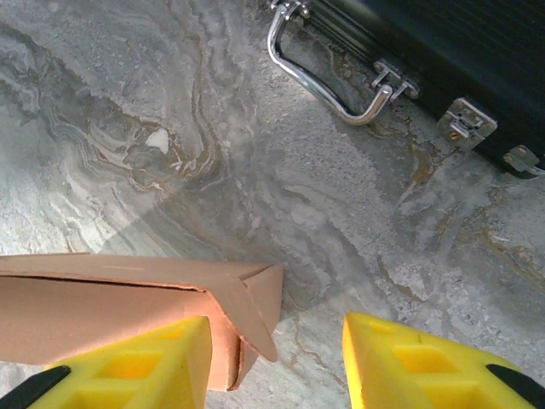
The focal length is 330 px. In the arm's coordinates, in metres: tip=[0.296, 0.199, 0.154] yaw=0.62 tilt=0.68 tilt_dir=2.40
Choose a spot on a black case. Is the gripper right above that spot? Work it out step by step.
Black case: at (478, 50)
Going straight down, the gripper lands at: (310, 300)
Error right in the image ≈ 0.097 m
Error up in the image ≈ 0.129 m
Image right, in the arm's axes = (cos(yaw), sin(yaw)) = (cos(0.62), sin(0.62)) = (0.814, 0.581)
Image up, in the arm's axes = (-sin(yaw), cos(yaw)) = (-0.581, 0.814)
Move = error right · image right + error up · image up = 0.097 · (0.814, 0.581) + 0.129 · (-0.581, 0.814) = (0.004, 0.161) m
Goal = tip + move = (0.296, 0.199) + (0.004, 0.161) = (0.300, 0.360) m
Length of the move = √(0.004² + 0.161²) = 0.161 m
Lined up (within 0.02 m)? 0.161 ≥ 0.02, so no
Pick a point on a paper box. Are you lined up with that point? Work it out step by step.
Paper box: at (69, 304)
Going straight down, the gripper lands at: (310, 300)
Error right in the image ≈ -0.088 m
Error up in the image ≈ 0.005 m
Image right, in the arm's axes = (cos(yaw), sin(yaw)) = (cos(0.62), sin(0.62)) = (0.814, 0.581)
Image up, in the arm's axes = (-sin(yaw), cos(yaw)) = (-0.581, 0.814)
Move = error right · image right + error up · image up = -0.088 · (0.814, 0.581) + 0.005 · (-0.581, 0.814) = (-0.075, -0.047) m
Goal = tip + move = (0.296, 0.199) + (-0.075, -0.047) = (0.221, 0.152) m
Length of the move = √((-0.075)² + (-0.047)²) = 0.089 m
Lined up (within 0.02 m)? 0.089 ≥ 0.02, so no
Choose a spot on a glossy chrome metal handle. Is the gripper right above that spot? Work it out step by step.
Glossy chrome metal handle: at (300, 74)
Going straight down, the gripper lands at: (310, 300)
Error right in the image ≈ 0.000 m
Error up in the image ≈ 0.161 m
Image right, in the arm's axes = (cos(yaw), sin(yaw)) = (cos(0.62), sin(0.62)) = (0.814, 0.581)
Image up, in the arm's axes = (-sin(yaw), cos(yaw)) = (-0.581, 0.814)
Move = error right · image right + error up · image up = 0.000 · (0.814, 0.581) + 0.161 · (-0.581, 0.814) = (-0.094, 0.131) m
Goal = tip + move = (0.296, 0.199) + (-0.094, 0.131) = (0.202, 0.330) m
Length of the move = √((-0.094)² + 0.131²) = 0.161 m
Lined up (within 0.02 m)? 0.161 ≥ 0.02, so no
